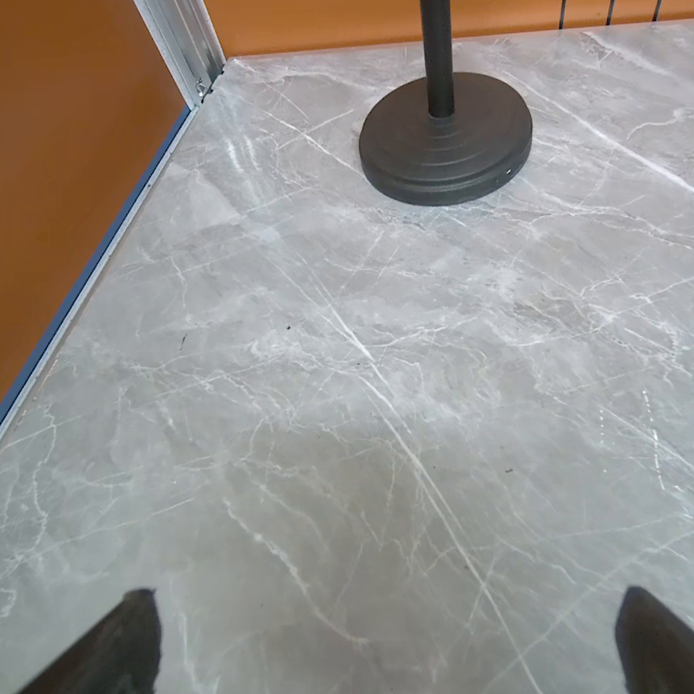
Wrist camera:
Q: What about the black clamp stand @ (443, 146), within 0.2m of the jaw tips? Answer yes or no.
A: No
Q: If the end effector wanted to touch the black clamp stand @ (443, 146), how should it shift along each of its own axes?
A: Right by 0.031m, then up by 0.061m, then forward by 0.241m
